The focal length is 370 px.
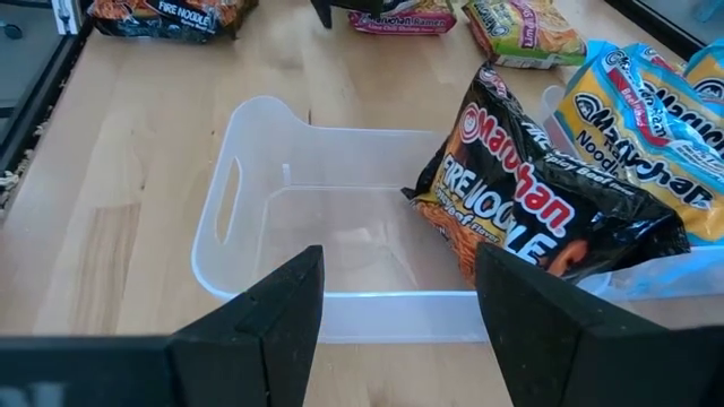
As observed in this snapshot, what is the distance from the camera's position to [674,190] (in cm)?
18.7

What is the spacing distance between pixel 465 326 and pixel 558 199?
0.285 feet

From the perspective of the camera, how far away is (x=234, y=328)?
61 millimetres

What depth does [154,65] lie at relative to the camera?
1.266ft

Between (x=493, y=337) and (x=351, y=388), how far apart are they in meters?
0.137

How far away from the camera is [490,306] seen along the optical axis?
9.4 cm

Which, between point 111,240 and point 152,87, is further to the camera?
point 152,87

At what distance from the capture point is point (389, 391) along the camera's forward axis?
0.204m

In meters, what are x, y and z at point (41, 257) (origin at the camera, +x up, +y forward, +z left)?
(-0.038, 0.244, 0.215)

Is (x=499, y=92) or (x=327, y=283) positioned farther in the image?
(x=327, y=283)

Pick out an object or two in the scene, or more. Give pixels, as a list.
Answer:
- clear tub [360, 240]

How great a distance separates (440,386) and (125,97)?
369mm

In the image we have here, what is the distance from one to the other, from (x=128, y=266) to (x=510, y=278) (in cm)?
24.9

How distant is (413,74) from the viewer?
0.403 meters

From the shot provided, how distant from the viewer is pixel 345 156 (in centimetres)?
29.0

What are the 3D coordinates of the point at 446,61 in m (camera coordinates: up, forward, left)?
(0.162, 0.424, -0.098)

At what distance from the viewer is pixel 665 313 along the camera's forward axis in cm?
24.4

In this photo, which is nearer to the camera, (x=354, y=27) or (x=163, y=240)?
(x=163, y=240)
